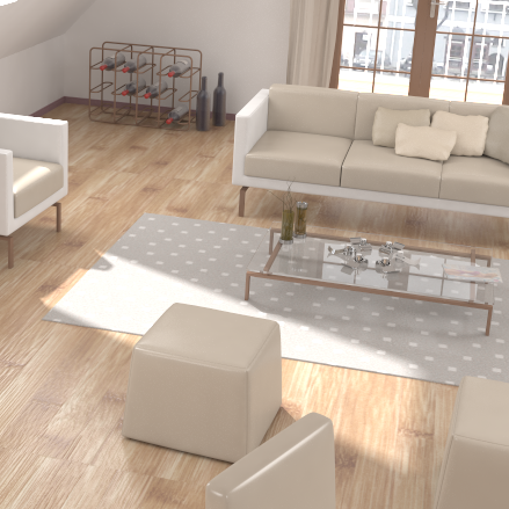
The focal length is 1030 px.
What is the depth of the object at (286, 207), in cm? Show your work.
Edge pixels: (289, 180), (288, 243)
Real span: about 32.8 cm
Span in the image = sqrt((289 - 288)^2 + (243 - 180)^2) = 63 px
Distance = focal length * real span / span in the image = 1030 * 32.8 / 63 = 536.3 cm
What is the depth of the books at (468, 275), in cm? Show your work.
Edge pixels: (442, 270), (500, 276)
Real span: about 28.7 cm
Span in the image = sqrt((500 - 442)^2 + (276 - 270)^2) = 58 px
Distance = focal length * real span / span in the image = 1030 * 28.7 / 58 = 509.7 cm
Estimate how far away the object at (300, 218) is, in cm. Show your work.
Edge pixels: (302, 201), (299, 239)
Real span: about 20.3 cm
Span in the image = sqrt((302 - 299)^2 + (239 - 201)^2) = 38 px
Distance = focal length * real span / span in the image = 1030 * 20.3 / 38 = 550.2 cm
